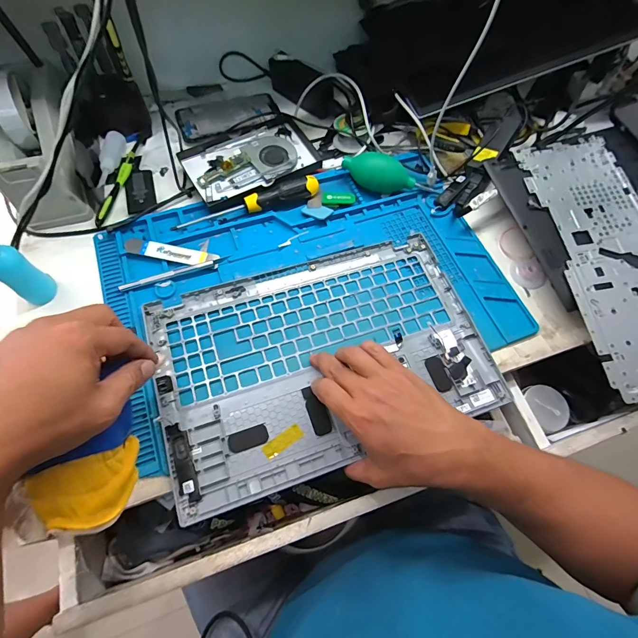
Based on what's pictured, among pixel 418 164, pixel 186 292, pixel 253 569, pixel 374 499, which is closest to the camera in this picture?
pixel 374 499

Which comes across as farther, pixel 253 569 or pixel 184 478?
pixel 253 569

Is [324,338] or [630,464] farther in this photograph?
[630,464]

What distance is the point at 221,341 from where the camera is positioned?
407 mm

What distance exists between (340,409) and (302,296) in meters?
0.164

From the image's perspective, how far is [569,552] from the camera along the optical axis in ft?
1.041

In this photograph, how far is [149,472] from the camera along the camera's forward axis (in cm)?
35.0

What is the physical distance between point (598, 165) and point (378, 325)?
1.273 ft

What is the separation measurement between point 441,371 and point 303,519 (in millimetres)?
215

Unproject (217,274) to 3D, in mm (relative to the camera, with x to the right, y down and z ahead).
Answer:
(-125, -55, 441)

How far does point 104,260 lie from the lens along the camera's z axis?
1.458ft

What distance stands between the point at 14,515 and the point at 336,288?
352 mm

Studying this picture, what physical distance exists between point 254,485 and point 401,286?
28.4cm

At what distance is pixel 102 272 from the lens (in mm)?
439

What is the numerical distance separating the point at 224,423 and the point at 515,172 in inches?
19.52

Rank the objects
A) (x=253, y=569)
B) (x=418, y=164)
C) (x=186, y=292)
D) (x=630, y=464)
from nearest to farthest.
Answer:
(x=186, y=292) → (x=253, y=569) → (x=418, y=164) → (x=630, y=464)

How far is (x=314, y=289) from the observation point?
1.458 feet

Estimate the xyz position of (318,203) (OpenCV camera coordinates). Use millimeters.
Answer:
(0, -161, 500)

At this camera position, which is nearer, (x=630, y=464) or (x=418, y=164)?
(x=418, y=164)

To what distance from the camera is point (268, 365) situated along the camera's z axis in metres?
0.400

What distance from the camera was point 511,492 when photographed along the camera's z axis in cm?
29.4

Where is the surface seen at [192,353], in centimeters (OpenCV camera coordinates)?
(-14.1, 3.9, 39.9)

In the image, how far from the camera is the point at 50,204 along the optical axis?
437mm
